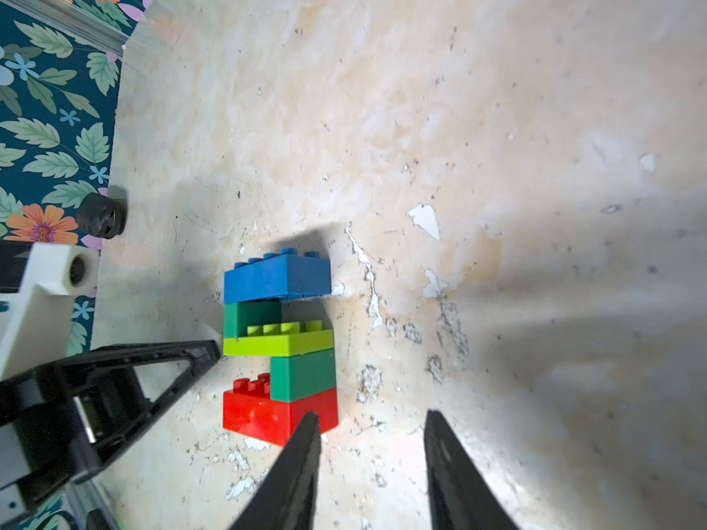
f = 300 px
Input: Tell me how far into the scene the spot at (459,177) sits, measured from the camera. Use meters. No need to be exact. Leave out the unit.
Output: 0.13
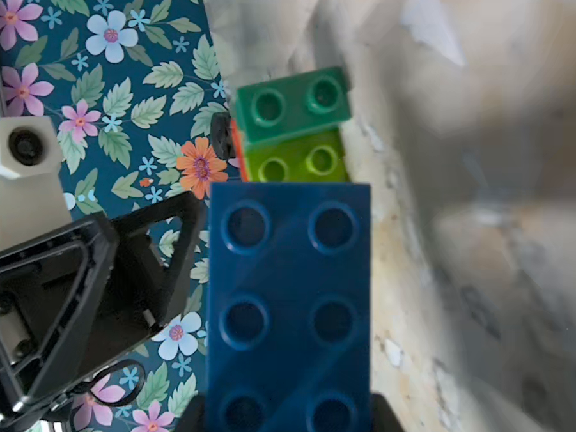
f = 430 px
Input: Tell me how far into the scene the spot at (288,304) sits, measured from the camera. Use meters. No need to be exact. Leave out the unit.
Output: 0.08
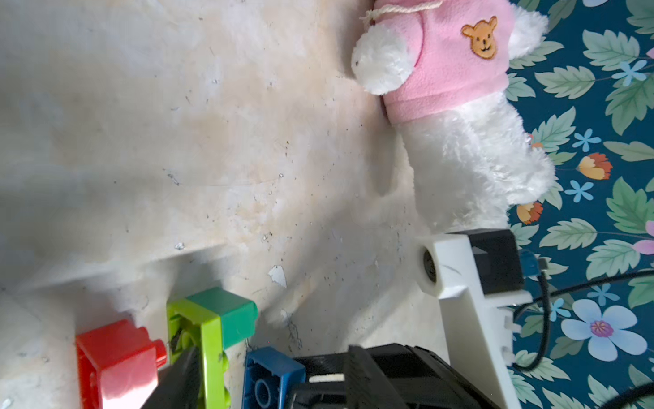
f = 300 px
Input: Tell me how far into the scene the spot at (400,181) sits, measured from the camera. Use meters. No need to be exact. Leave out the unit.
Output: 0.36
